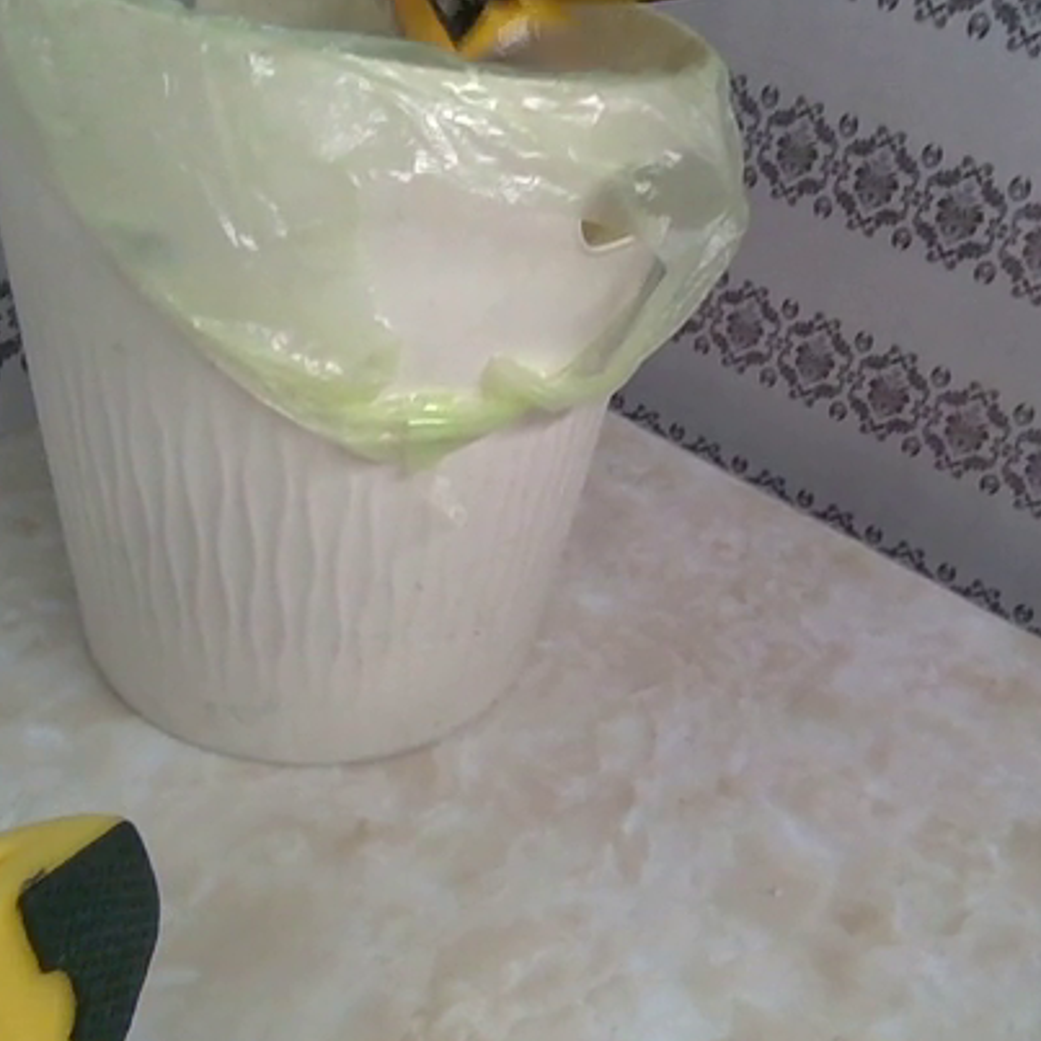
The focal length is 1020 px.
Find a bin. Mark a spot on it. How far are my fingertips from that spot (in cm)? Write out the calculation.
Where the fingertips would meet: at (655, 875), depth ~ 9.4 cm
Bin: at (344, 277), depth ~ 28.7 cm
Ahead = object depth - fingertip depth = 28.7 - 9.4 = 19.3 cm
Right of the fingertips ~ -8.6 cm
Down from the fingertips ~ -9.8 cm
Distance = sqrt(ahead**2 + right**2 + down**2) = sqrt(19.3**2 + (-8.6)**2 + (-9.8)**2) = 23.3 cm
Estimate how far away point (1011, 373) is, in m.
0.66
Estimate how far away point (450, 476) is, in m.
0.36
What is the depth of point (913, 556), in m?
0.75
